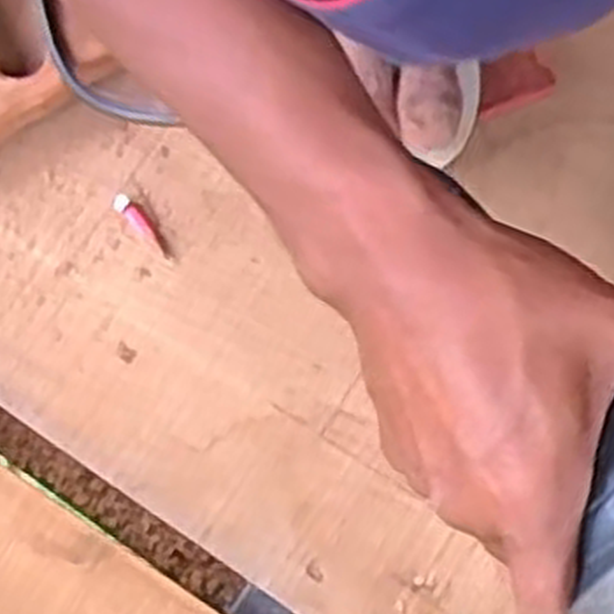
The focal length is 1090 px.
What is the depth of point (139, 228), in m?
0.552
